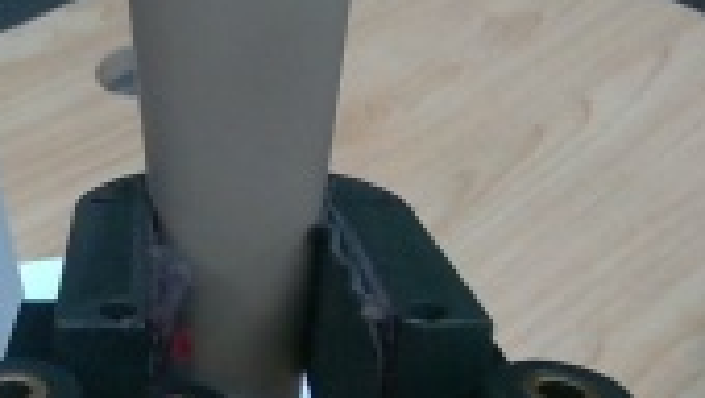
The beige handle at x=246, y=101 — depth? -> 8.2 centimeters
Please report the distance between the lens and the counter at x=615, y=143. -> 44.2 centimeters
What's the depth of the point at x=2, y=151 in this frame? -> 41.2 centimeters
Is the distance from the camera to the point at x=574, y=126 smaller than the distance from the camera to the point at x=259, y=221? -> no
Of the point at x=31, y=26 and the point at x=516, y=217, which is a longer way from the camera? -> the point at x=31, y=26
